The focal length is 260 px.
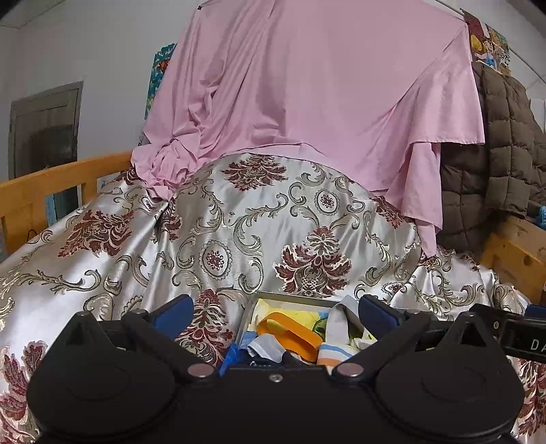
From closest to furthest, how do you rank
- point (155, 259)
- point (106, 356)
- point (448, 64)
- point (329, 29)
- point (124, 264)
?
point (106, 356) < point (124, 264) < point (155, 259) < point (448, 64) < point (329, 29)

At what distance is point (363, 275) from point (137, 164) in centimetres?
63.9

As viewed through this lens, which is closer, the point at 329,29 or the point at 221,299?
the point at 221,299

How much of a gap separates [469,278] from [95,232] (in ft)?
2.548

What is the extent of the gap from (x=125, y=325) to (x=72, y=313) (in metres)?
0.224

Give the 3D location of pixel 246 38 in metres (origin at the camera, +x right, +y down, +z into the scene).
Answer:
(-0.121, -0.792, 0.796)

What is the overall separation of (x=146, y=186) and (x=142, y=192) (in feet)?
0.161

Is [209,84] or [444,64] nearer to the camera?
[444,64]

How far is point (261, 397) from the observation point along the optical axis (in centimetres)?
5.1

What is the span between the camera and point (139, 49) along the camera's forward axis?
33.48 inches

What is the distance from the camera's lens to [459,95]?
0.549m

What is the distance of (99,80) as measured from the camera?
89.9cm

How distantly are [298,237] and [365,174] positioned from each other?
515 mm

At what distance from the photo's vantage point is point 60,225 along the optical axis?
38.7cm

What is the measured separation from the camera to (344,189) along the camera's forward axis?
0.636 meters

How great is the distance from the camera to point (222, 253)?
0.472 meters

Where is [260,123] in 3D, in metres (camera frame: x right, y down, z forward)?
(-0.062, -0.431, 0.916)

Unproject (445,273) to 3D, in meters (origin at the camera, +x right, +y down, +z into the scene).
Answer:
(0.448, 0.100, 0.565)

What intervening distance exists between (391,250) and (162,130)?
3.018 feet

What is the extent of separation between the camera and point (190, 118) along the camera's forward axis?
3.005 ft

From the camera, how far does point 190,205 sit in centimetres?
55.2

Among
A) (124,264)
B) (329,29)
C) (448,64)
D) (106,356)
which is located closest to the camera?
(106,356)

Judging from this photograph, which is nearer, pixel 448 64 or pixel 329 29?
pixel 448 64
